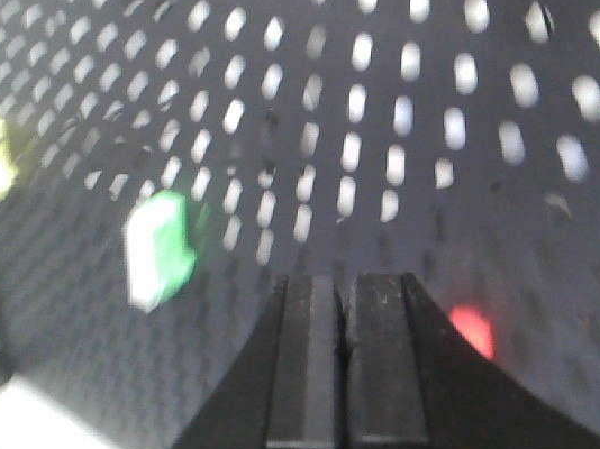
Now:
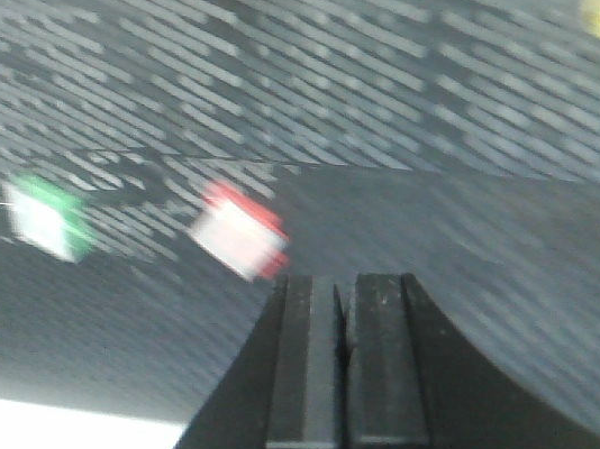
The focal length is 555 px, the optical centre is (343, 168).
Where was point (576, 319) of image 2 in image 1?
out of view
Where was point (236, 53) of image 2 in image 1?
[578, 176]
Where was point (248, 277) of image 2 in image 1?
out of view
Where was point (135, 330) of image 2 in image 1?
out of view
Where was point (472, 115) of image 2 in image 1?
out of view
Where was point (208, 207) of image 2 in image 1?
hidden
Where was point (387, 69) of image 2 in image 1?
out of view
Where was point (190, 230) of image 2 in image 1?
hidden
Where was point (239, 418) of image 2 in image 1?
on the gripper
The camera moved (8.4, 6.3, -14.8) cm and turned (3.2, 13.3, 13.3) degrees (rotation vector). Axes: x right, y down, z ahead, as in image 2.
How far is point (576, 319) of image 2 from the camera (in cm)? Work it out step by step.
Same point in image 1: out of view, so can't triangulate
Depth ≈ 31.4 cm
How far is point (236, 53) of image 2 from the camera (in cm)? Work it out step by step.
Same point in image 1: (578, 176)
Lens distortion: small
With the camera's turn undone = (578, 176) rotated by (-3.2, -13.3, -13.3) degrees = (438, 169)
Disparity in x = 438 - 236 = 202 px
Pixels from centre = 438 - 343 = 95 px
Depth = (focal length * move right - pixels from centre * move ahead) / disparity = (555 * 8.4 - 95 * (-14.8)) / 202 = (4662 - (-1406)) / 202 = 6068 / 202 = 30.0 cm
